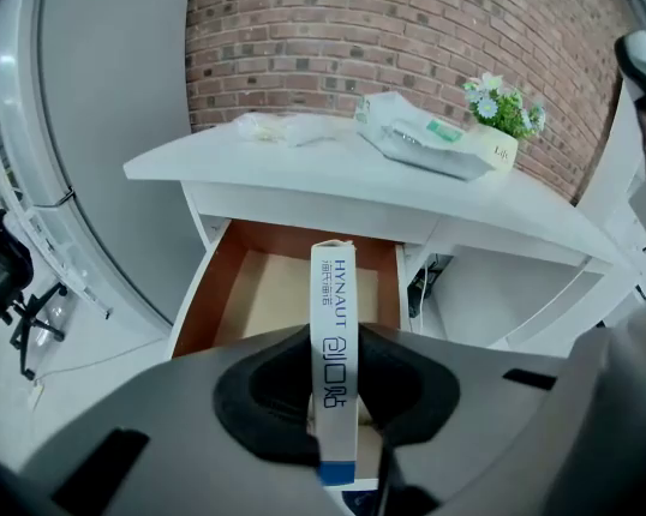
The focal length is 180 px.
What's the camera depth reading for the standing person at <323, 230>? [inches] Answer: This photo doesn't show any standing person.
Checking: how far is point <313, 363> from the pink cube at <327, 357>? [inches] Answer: I don't see the pink cube anywhere in the frame.
